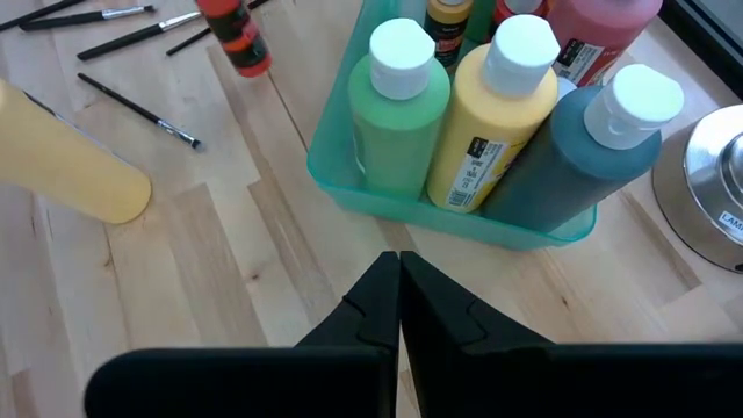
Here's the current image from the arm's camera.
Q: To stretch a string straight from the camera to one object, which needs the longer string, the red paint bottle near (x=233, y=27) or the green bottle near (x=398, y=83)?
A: the red paint bottle
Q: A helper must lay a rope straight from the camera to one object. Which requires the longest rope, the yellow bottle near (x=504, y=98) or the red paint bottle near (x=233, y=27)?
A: the red paint bottle
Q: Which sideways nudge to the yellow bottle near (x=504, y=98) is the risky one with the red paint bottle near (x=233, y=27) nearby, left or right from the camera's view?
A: left
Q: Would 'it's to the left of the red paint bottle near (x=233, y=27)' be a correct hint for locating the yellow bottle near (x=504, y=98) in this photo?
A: no
